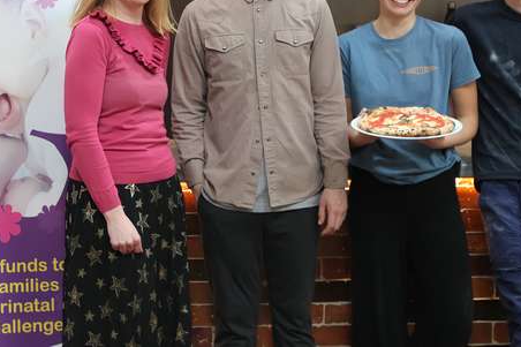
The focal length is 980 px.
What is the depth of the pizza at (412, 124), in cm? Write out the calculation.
Endpoints: (351, 122), (457, 122)
Physical span ~ 29.8 cm
Span in the image = 457 - 351 = 106 px
Distance from the camera = focal length * physical span / span in the image = 980 * 29.8 / 106 = 275.5 cm
